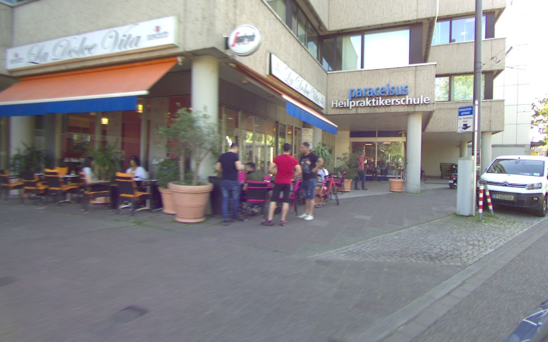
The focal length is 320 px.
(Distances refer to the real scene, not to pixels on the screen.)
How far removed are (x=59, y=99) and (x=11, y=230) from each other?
3208mm

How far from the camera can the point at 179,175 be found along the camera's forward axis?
7.10 meters

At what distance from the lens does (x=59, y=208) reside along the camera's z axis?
757cm

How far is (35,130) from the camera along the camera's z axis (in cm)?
1265

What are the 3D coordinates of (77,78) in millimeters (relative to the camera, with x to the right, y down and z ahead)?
(-5063, -2302, 8171)

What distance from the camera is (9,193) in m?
10.3

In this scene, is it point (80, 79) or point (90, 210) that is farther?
point (80, 79)

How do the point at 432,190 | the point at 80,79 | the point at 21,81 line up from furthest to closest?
the point at 432,190 > the point at 21,81 > the point at 80,79

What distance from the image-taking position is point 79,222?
617 centimetres

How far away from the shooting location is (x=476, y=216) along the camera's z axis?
8.65 metres

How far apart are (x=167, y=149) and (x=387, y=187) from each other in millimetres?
12025

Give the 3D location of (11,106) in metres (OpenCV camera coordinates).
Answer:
(-6.63, -1.58, 8.08)

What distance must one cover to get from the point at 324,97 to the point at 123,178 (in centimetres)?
972

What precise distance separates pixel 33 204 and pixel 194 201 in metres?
4.68

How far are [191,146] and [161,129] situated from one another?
0.70m

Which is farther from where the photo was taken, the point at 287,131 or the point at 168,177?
the point at 287,131

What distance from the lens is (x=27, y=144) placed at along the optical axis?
33.2ft

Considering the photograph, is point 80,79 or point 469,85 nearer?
point 80,79

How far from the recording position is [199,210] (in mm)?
6627

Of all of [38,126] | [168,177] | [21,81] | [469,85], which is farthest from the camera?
[469,85]

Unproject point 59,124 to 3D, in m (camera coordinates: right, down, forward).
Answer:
(-7.41, -1.55, 11.01)

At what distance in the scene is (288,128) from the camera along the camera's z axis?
1598 centimetres

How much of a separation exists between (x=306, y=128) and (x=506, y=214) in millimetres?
9061
